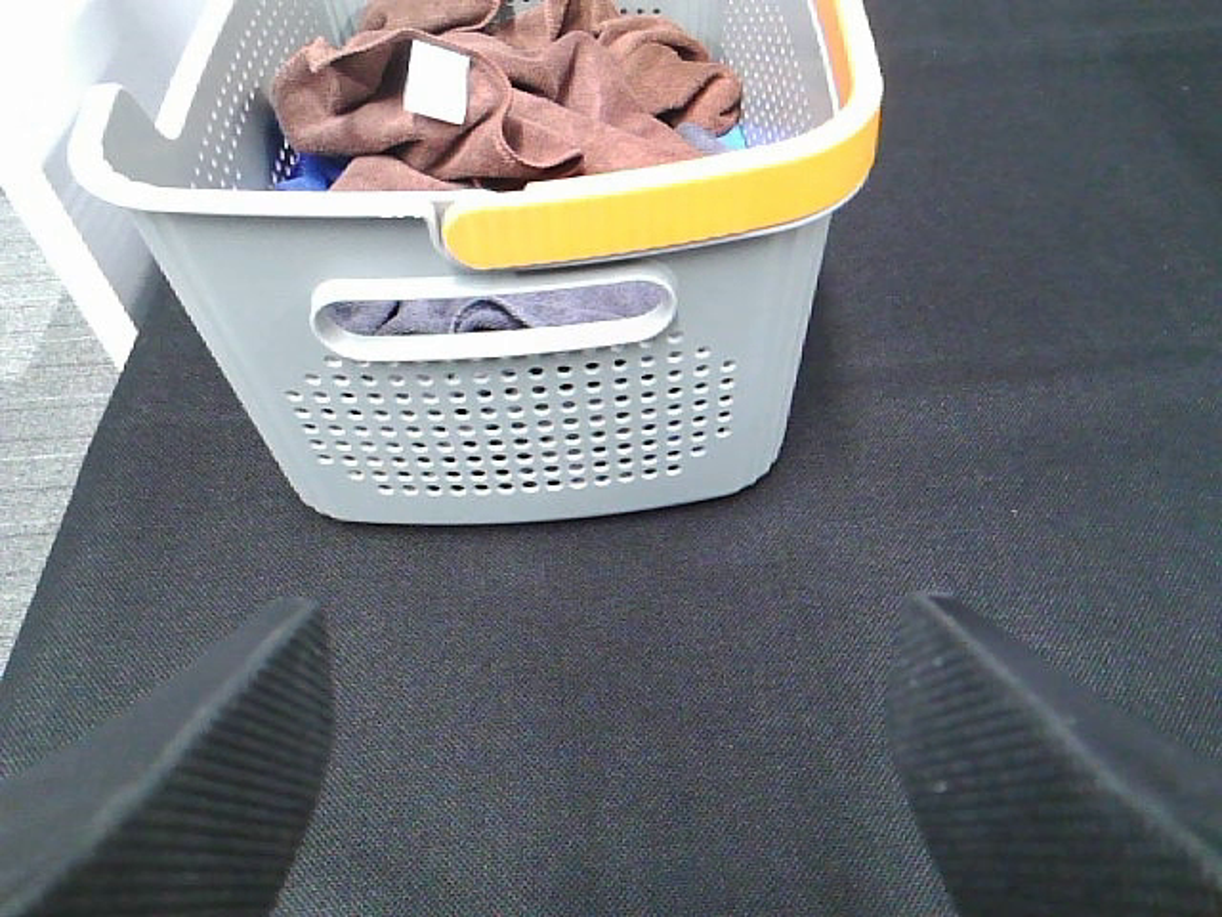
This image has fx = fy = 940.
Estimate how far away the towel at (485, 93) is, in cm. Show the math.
Actual size ~ 24.7 cm
Edges: (273, 96), (739, 90)
Apparent size = sqrt((739 - 273)**2 + (96 - 90)**2) = 466 px
Distance = focal length * actual size / apparent size = 940 * 24.7 / 466 = 49.8 cm
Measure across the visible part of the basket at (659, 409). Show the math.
Actual size ~ 21.7 cm
Edges: (159, 261), (820, 261)
Apparent size = 820 - 159 = 661 px
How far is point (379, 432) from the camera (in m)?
0.366
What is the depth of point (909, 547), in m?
0.413
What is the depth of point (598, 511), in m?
0.418
